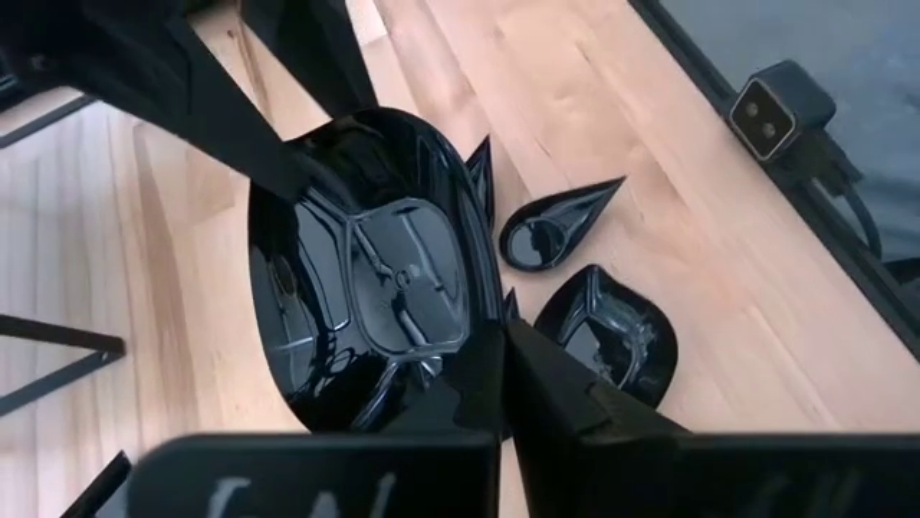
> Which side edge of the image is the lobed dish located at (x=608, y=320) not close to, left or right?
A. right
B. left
B.
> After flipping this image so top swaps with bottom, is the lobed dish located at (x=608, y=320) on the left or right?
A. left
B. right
B.
